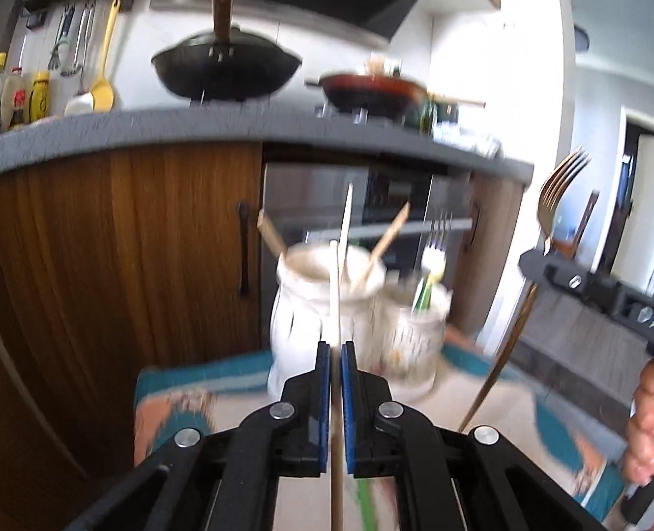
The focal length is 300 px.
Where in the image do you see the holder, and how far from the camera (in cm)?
(307, 316), 21.5 cm

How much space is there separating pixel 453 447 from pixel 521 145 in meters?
1.243

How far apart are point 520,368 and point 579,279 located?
1328 mm

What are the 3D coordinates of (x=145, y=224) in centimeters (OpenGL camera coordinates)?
(-24.1, 5.7, -34.8)

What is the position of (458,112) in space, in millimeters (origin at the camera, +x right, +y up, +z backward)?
(572, 683, -1125)

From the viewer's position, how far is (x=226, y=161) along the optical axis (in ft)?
1.255

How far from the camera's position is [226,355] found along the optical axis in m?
0.502

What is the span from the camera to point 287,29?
0.808 m

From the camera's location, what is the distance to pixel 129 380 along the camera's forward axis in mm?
403

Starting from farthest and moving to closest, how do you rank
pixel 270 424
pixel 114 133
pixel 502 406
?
pixel 502 406, pixel 114 133, pixel 270 424

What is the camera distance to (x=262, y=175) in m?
0.426

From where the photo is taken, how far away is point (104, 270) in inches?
13.02

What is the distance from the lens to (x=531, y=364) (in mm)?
1143

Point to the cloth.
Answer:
[175,398]

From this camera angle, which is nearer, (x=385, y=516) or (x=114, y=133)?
(x=385, y=516)

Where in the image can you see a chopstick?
(337,448)

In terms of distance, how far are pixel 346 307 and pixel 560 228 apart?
360.9 cm

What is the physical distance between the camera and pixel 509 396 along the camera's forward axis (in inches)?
11.92

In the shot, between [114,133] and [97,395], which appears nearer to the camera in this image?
[114,133]

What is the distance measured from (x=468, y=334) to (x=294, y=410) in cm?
125.1
